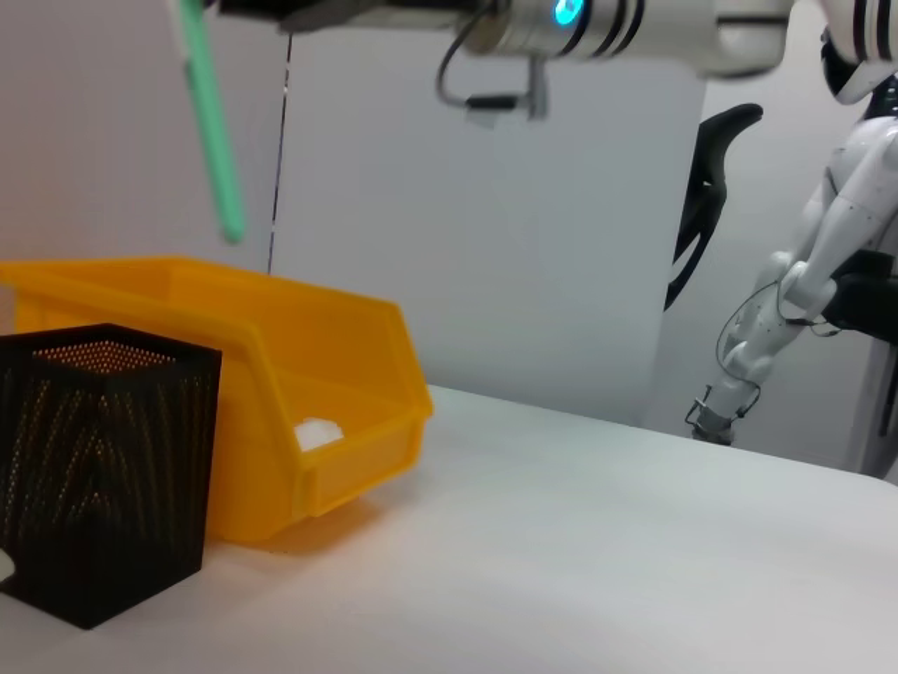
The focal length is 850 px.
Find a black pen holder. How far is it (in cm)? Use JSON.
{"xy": [100, 483], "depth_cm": 34.5}
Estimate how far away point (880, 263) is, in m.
1.773
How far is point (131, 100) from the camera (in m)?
0.614
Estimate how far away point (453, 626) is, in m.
0.395
